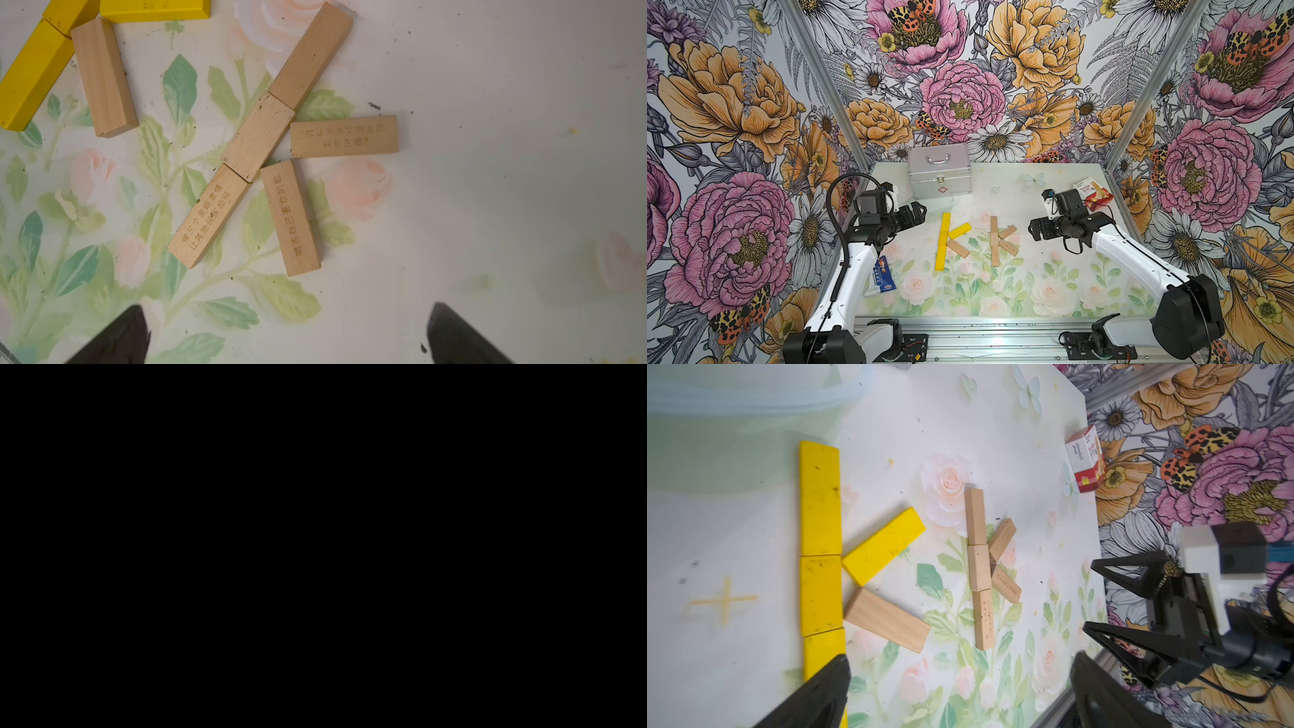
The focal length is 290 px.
Relative to the jaws, the side-to-side position of the straight stem at 260,134 is 20 millimeters left.
Along where the gripper points, the separation between its tips and the straight stem at 260,134 is 134 millimeters.
